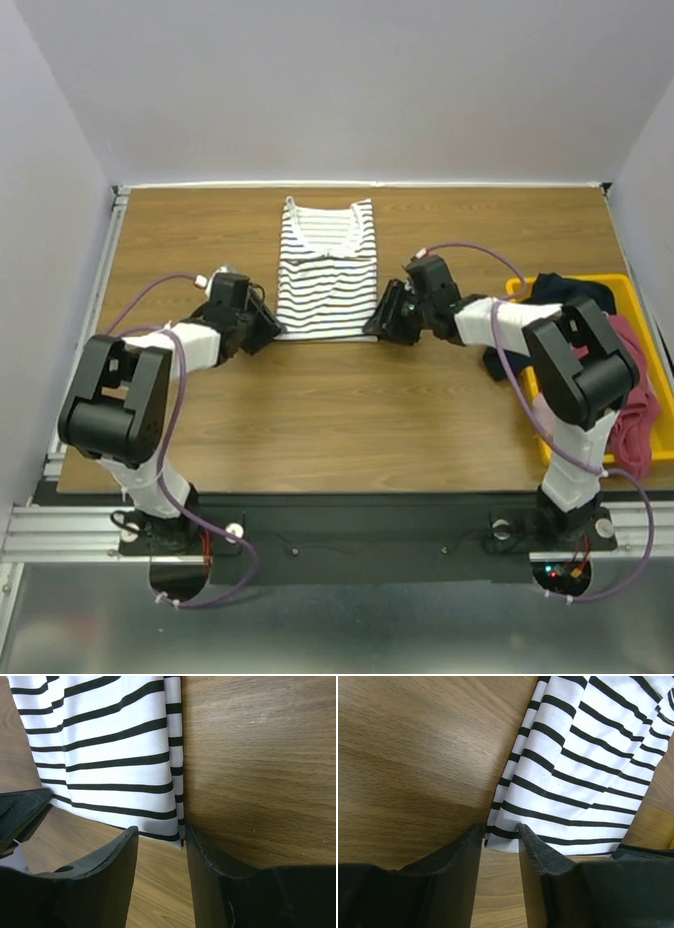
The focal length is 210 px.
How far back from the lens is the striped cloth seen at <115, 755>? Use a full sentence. The striped cloth seen at <115, 755> is at a depth of 14.8 cm.
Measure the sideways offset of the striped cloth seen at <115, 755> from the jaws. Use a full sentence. Lining my fingers up with the striped cloth seen at <115, 755> takes a sideways move of 3.3 cm to the left.
